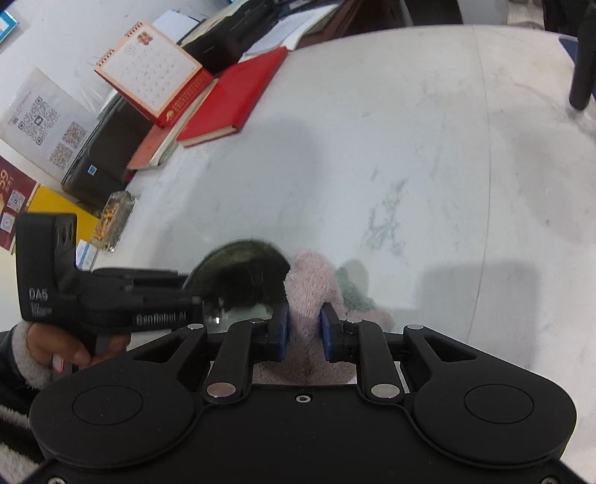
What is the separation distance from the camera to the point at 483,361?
0.201 ft

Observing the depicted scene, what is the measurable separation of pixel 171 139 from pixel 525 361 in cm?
66.9

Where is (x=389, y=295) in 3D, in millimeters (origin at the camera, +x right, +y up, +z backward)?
(66, -38, -204)

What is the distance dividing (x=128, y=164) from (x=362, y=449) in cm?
78.3

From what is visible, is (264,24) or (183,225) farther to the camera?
(264,24)

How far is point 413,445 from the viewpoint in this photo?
39mm

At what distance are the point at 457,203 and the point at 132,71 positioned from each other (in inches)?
25.64

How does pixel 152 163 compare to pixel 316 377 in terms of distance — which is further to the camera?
pixel 152 163

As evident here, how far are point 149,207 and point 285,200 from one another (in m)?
0.34

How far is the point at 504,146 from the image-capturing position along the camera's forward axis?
0.20 meters

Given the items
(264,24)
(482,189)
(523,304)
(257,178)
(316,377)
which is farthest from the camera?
(264,24)

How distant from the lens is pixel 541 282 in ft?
0.47

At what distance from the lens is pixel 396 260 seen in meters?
0.21

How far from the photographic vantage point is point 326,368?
12.6 cm

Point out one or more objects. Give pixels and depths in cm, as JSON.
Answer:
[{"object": "pink cloth", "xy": [309, 286], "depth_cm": 13.9}]

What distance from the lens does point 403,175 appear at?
0.24 m

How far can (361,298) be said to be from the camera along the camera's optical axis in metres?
0.21

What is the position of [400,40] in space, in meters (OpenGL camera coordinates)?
(0.156, 0.329, -0.335)
